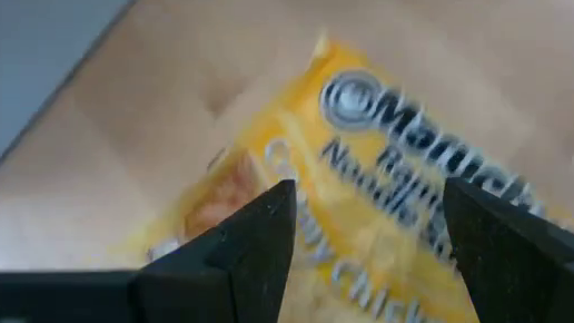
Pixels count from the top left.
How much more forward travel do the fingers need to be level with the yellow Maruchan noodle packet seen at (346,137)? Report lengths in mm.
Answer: ~41 mm.
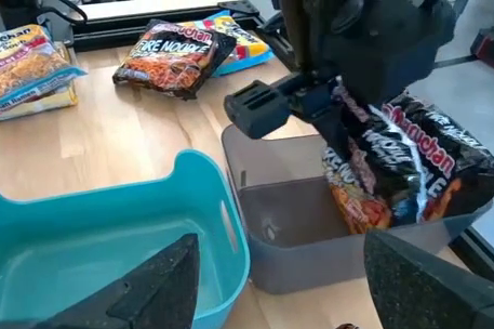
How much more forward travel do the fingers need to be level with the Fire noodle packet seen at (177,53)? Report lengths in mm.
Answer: ~398 mm.
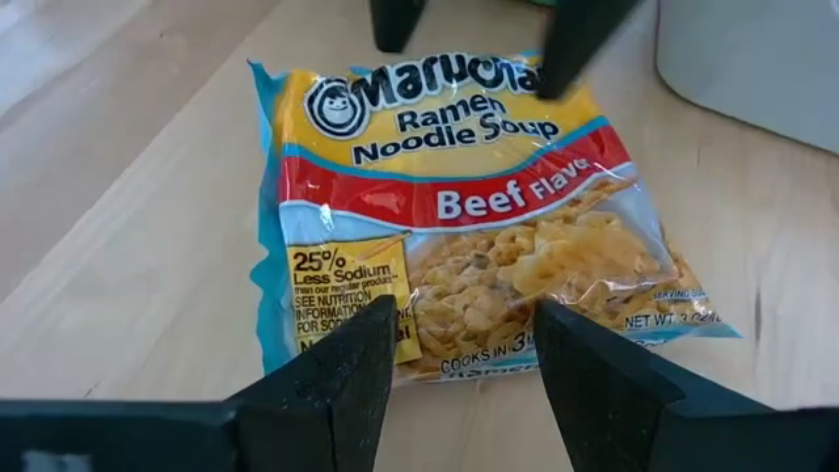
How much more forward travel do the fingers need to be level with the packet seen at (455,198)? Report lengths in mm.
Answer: ~23 mm.
